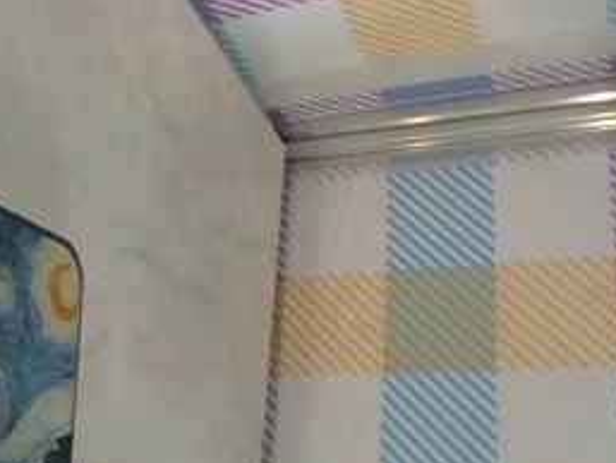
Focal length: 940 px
* **pixel (x=20, y=116) depth (inches):** 16.8
* **estimated depth of pixel (x=269, y=341) (inches):** 28.6
* **pixel (x=396, y=411) distance from lens (inches):** 29.1
